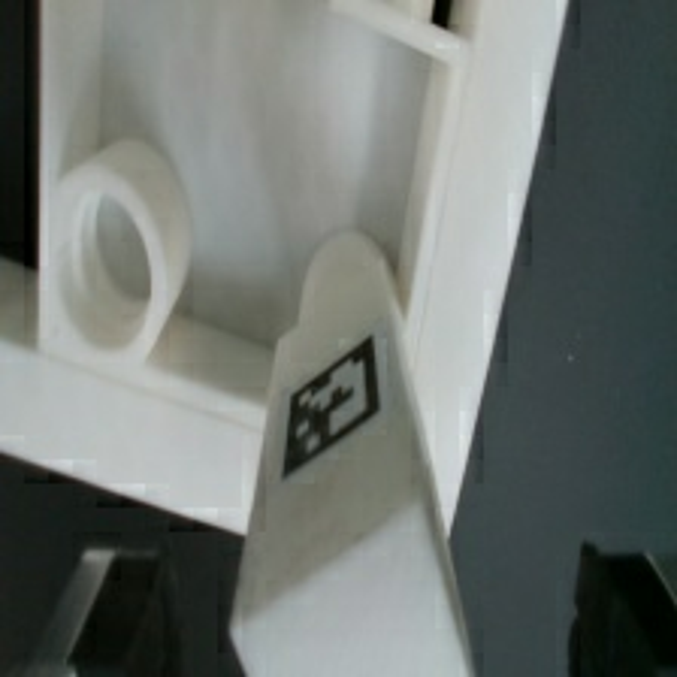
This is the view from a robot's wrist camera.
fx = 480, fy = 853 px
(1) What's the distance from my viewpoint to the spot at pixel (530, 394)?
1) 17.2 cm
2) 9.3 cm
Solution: 1)
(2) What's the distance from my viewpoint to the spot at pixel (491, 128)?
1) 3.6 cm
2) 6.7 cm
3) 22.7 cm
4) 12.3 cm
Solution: 4)
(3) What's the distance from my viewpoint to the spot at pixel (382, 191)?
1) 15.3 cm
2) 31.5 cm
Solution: 1)
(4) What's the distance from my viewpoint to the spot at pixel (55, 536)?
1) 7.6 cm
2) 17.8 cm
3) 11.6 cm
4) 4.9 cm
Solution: 2)
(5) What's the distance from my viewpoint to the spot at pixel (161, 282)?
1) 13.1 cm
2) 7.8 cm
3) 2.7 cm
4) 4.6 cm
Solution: 1)
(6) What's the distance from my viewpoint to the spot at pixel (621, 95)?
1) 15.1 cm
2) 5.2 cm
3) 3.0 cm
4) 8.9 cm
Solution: 1)
